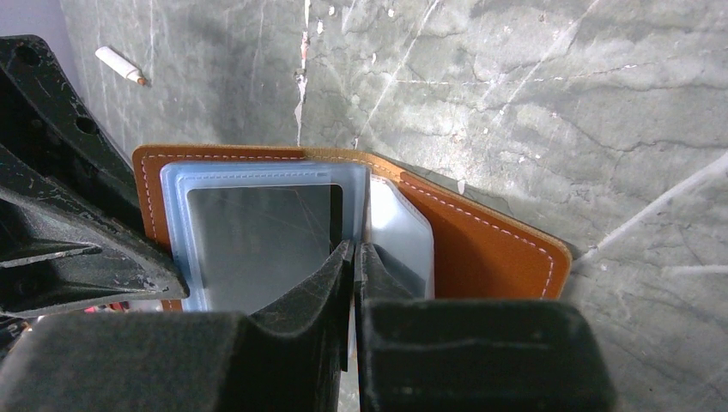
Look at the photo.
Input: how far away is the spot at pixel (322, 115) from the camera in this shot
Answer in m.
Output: Roughly 0.154m
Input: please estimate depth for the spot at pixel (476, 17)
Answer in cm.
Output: Roughly 9.8cm
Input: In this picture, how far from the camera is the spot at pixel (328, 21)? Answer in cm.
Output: Roughly 13.7cm
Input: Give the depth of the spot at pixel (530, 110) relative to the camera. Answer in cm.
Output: Roughly 9.5cm
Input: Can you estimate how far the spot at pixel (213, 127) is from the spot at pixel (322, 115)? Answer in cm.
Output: Roughly 11.3cm
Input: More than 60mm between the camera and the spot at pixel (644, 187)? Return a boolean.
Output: True
